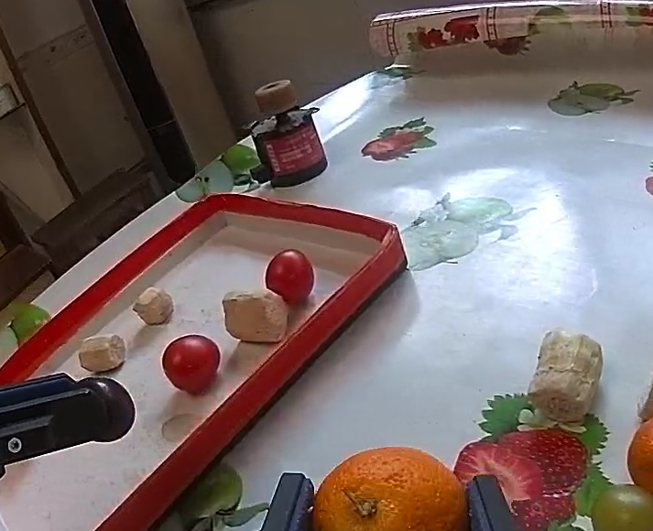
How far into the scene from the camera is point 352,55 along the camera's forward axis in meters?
1.790

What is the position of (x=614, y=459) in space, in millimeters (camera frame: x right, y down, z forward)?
(119, 78, 203)

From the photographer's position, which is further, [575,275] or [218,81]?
[218,81]

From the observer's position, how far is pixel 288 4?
5.991 feet

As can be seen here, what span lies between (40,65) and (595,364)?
2.335m

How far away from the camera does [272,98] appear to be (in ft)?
1.566

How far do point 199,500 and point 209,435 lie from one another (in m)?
0.034

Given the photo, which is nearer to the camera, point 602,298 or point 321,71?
point 602,298

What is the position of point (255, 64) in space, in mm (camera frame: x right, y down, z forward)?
(-285, -790, 2104)

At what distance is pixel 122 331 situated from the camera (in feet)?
1.313

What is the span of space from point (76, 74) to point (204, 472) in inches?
88.25

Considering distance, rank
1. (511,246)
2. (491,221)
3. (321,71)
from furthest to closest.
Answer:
1. (321,71)
2. (491,221)
3. (511,246)

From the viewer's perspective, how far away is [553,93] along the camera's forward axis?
53.3 centimetres

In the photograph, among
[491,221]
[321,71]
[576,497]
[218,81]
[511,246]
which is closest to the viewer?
[576,497]

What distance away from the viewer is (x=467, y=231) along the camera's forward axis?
37.0cm

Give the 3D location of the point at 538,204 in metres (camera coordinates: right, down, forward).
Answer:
(0.146, -0.045, 0.371)

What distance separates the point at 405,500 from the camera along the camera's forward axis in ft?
0.336

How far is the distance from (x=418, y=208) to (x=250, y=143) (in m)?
0.232

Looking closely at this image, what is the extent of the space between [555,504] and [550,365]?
0.198 ft

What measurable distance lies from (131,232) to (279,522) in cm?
44.6

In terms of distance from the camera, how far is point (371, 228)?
35.9cm

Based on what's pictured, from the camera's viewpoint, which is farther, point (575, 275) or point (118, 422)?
point (575, 275)

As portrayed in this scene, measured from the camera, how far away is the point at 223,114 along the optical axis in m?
2.186
